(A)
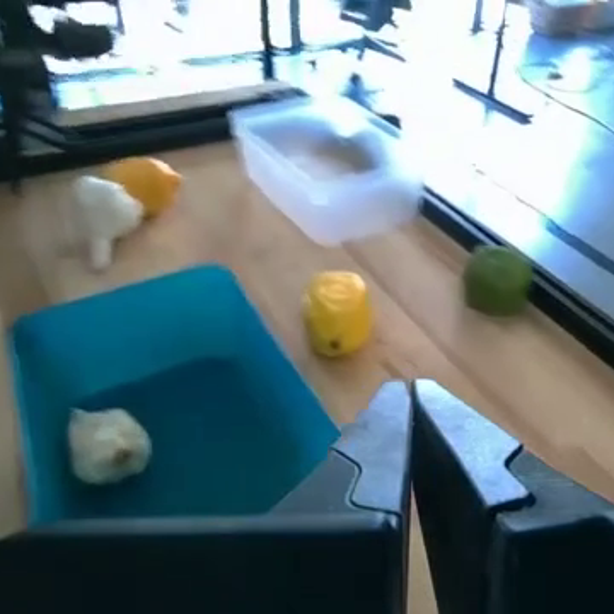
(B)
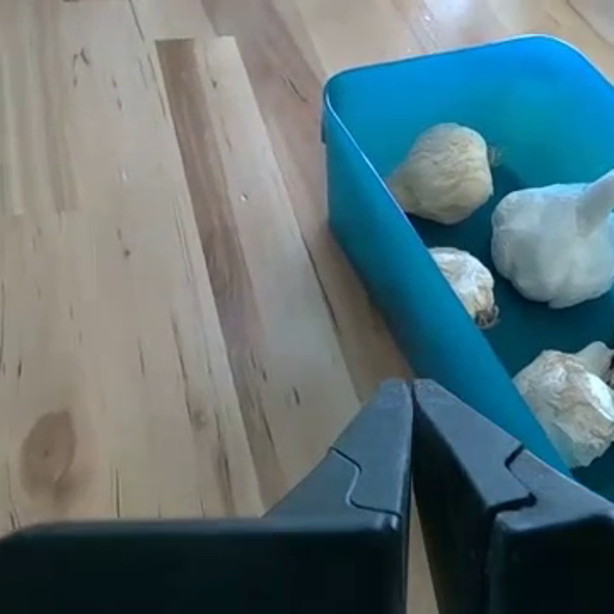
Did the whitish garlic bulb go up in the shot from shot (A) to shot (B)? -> yes
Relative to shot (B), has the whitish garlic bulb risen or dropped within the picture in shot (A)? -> dropped
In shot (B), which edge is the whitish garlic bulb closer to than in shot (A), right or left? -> right
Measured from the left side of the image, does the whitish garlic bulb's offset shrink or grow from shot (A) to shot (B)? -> grow
